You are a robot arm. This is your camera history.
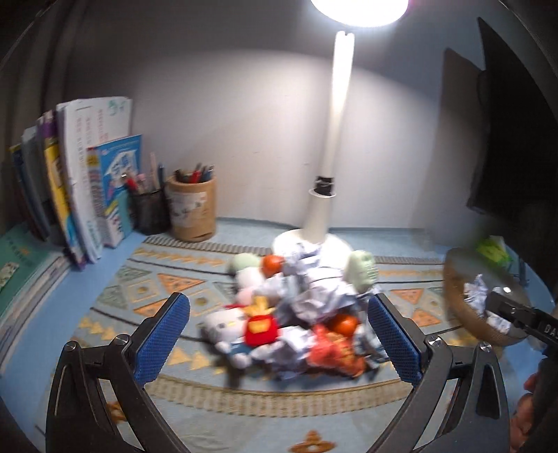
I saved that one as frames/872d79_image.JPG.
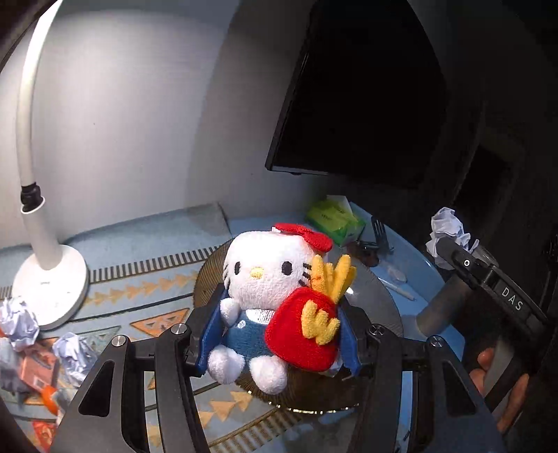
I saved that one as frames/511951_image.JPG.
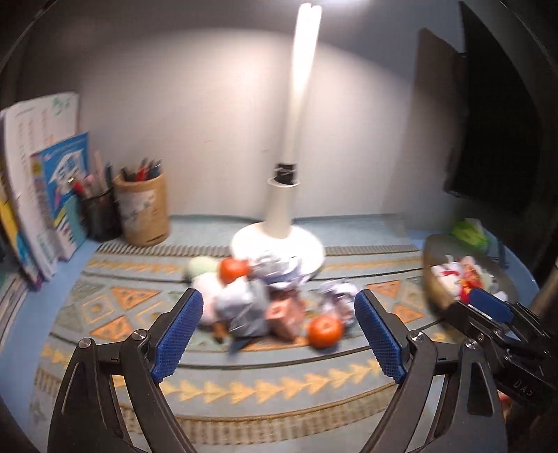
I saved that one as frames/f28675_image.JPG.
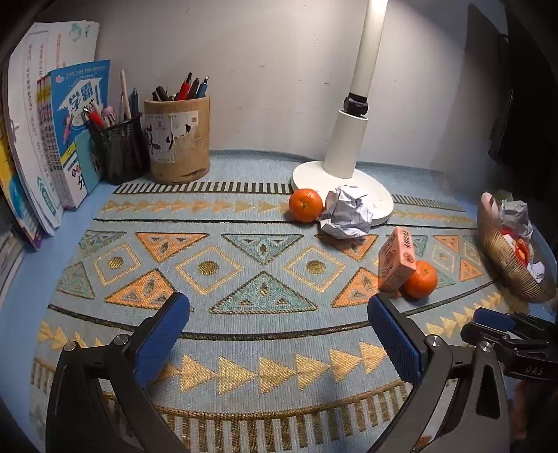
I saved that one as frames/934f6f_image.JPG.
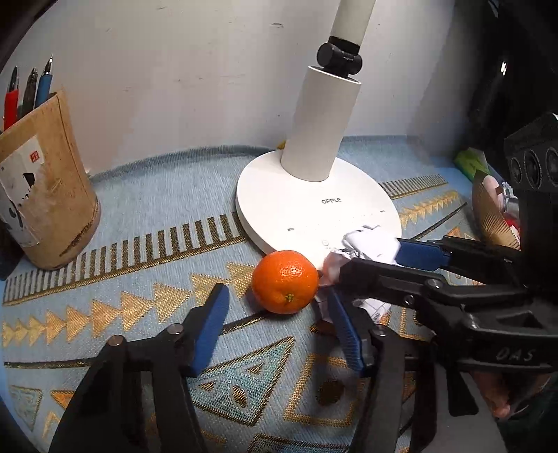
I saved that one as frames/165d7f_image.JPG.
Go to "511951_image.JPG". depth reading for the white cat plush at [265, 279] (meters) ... 0.100
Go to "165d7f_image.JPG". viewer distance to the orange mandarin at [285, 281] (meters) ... 0.107
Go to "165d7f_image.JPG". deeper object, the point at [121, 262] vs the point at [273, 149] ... point at [273, 149]
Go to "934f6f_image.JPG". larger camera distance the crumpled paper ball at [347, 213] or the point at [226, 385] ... crumpled paper ball at [347, 213]
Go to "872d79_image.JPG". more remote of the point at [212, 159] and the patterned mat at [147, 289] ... point at [212, 159]
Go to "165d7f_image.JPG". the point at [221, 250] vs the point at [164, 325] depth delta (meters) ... 0.042
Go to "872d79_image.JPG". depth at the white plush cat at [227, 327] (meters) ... 0.213
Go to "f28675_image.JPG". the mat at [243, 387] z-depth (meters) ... 0.174
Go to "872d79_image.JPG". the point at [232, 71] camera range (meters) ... 0.329
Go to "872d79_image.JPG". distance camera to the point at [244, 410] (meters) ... 0.158
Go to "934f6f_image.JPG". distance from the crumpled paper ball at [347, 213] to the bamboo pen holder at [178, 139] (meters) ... 0.224
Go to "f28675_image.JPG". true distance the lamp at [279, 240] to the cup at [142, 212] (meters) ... 0.241
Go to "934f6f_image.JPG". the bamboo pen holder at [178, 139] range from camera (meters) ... 0.237
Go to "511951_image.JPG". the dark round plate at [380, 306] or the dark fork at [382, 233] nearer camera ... dark round plate
